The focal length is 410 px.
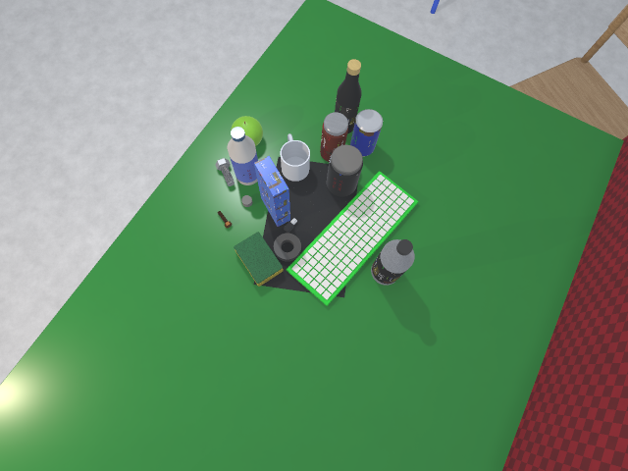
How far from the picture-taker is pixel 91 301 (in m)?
0.95

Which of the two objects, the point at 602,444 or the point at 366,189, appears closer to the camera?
the point at 602,444

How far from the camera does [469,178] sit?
3.564 feet

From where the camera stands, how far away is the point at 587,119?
154.3 cm

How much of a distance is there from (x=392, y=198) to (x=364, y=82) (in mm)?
374

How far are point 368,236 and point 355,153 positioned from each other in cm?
20.5

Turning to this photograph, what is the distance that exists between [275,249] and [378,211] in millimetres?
275

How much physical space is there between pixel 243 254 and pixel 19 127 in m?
1.70

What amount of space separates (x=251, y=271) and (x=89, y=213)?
1.25m

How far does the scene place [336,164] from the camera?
36.87 inches

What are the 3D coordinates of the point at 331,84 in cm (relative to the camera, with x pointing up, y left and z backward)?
(43.0, -4.9, -116.8)

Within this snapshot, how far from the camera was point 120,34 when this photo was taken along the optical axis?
216.5 centimetres

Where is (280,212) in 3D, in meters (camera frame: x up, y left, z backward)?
(0.053, 0.078, -0.944)

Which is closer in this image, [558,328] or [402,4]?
[558,328]

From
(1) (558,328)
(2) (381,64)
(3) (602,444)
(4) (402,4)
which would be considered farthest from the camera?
(4) (402,4)

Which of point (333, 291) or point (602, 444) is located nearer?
point (602, 444)

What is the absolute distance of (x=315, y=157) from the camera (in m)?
1.09

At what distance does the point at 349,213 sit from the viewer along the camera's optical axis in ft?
3.35

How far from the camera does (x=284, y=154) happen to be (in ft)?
3.42

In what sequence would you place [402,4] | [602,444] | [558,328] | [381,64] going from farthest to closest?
[402,4], [381,64], [558,328], [602,444]

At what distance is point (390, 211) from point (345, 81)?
0.33 m

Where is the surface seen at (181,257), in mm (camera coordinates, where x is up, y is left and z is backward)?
(-53, 320, -989)

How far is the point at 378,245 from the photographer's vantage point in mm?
1000
